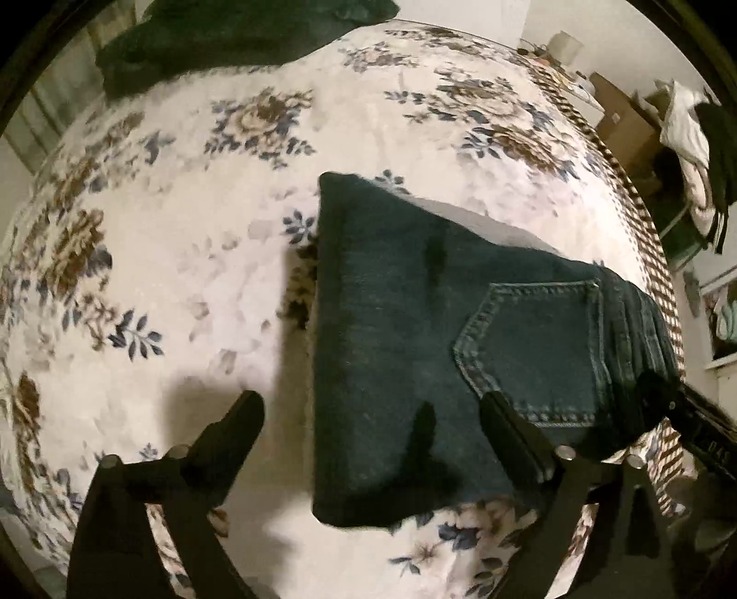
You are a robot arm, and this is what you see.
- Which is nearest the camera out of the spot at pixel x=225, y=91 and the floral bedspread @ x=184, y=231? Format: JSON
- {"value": "floral bedspread @ x=184, y=231"}
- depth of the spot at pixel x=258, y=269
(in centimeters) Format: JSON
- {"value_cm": 24.1}
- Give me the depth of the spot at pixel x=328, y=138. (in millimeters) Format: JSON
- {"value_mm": 290}
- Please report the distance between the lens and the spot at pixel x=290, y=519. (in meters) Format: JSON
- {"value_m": 0.194}
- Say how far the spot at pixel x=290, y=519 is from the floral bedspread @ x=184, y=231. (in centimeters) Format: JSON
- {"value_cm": 30.3}
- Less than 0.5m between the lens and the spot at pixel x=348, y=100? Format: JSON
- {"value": true}
